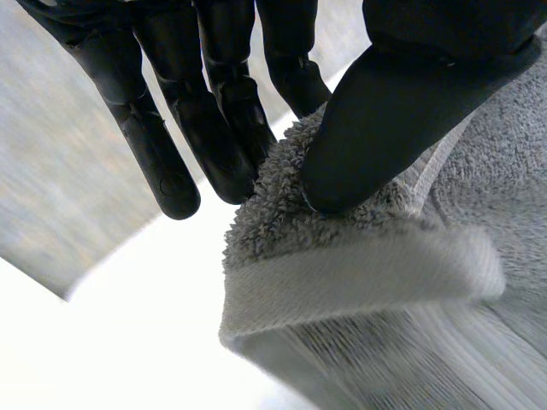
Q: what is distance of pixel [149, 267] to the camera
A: Approximately 58.6 cm
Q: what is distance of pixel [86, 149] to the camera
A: Approximately 62.6 cm
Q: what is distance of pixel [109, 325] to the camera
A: Approximately 51.4 cm
